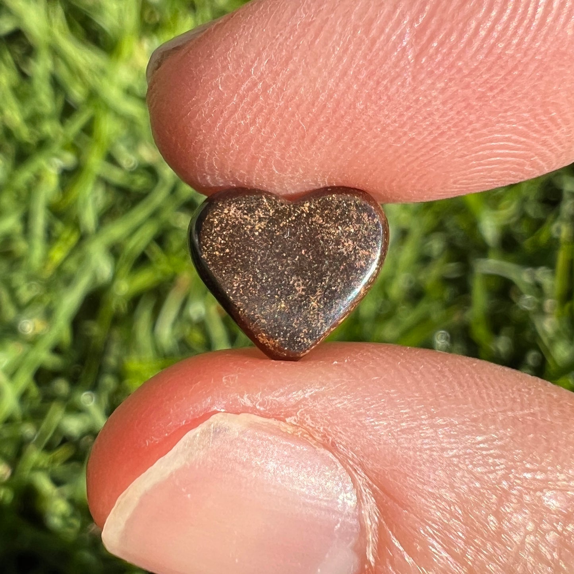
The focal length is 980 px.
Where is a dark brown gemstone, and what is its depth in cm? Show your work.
Position in the image: (289, 261)
Endpoints: (196, 266), (385, 252)
Apparent size = sqrt((385 - 196)^2 + (266 - 252)^2) = 190 px
Physical size ≈ 1.0 cm
Distance = focal length * physical size / apparent size = 980 * 1.0 / 190 = 5.2 cm
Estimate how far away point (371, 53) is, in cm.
5.4
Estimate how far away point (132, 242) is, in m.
0.074
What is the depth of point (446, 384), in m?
0.054
